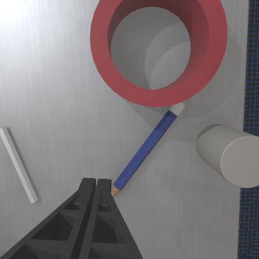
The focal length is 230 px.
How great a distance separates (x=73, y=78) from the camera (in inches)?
8.89

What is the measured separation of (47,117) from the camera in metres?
0.231

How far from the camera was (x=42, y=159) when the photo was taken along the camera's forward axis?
0.238 meters

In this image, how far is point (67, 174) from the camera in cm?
24.2

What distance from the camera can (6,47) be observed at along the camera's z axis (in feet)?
0.718

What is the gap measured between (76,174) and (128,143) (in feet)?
0.209

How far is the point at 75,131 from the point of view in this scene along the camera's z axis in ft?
0.770

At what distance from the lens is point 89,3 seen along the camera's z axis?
0.706 ft

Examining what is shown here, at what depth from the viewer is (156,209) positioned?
0.251 metres

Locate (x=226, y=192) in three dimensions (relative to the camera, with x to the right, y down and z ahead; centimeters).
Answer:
(10.0, 6.6, 25.0)

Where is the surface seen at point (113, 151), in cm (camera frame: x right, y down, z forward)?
(-1.7, 2.3, 23.9)

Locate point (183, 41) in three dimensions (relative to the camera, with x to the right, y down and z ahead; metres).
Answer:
(0.051, -0.083, 0.224)

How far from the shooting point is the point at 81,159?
0.786 ft
